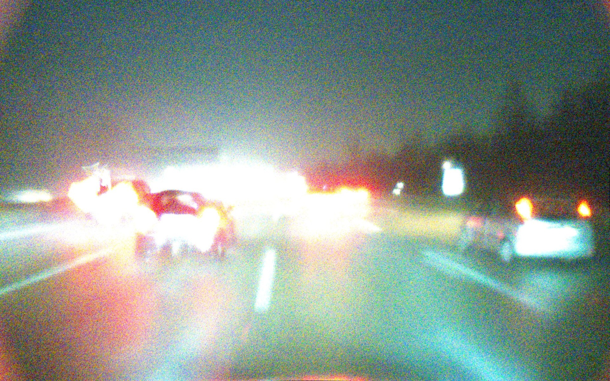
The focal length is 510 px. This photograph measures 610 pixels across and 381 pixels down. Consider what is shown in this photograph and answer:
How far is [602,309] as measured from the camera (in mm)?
6605

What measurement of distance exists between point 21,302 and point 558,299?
720cm

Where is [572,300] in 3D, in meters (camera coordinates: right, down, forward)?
(3.61, 1.48, 7.05)

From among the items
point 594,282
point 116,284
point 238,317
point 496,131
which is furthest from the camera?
point 496,131

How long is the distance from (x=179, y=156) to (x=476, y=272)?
41673 millimetres

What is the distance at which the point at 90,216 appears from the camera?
15046 millimetres

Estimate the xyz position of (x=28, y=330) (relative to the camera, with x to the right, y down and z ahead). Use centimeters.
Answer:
(-299, 145, 545)

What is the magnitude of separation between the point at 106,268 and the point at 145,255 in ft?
4.70

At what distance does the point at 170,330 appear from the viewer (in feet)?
18.2

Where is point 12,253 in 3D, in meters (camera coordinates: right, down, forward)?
(-6.56, 1.40, 11.33)

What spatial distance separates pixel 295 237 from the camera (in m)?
15.4

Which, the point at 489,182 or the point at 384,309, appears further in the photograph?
the point at 489,182

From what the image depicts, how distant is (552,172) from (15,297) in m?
38.3

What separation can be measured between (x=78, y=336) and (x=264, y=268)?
474cm

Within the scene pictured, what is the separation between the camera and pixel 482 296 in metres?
7.31

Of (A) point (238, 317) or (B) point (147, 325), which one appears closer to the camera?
(B) point (147, 325)

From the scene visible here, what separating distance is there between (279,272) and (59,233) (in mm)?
9010

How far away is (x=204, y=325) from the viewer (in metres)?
5.82

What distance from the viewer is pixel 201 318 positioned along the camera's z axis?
599cm

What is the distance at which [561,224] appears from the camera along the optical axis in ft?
29.0

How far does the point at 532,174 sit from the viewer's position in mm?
41121

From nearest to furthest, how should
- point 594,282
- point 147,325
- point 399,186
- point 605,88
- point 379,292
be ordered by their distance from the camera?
point 147,325, point 379,292, point 594,282, point 605,88, point 399,186

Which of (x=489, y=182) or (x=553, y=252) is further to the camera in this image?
(x=489, y=182)
